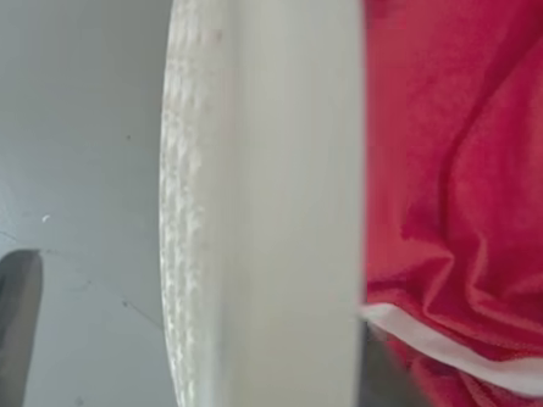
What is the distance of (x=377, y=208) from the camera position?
181mm

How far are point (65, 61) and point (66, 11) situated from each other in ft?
0.05

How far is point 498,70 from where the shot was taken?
181 mm

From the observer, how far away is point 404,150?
0.18 meters

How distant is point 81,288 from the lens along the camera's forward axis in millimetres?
192

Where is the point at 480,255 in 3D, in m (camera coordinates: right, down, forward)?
(0.057, 0.015, 0.179)

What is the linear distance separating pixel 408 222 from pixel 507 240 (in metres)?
0.03

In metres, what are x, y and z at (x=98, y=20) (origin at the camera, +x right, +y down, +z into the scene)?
(-0.052, -0.055, 0.175)

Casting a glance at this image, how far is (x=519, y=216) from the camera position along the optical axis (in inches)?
7.13

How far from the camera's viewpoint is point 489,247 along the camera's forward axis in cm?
18.3

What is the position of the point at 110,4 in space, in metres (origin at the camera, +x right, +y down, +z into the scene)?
(-0.048, -0.060, 0.175)

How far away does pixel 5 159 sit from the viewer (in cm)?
17.9

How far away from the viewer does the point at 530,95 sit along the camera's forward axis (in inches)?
7.02

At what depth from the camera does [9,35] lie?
0.17 meters
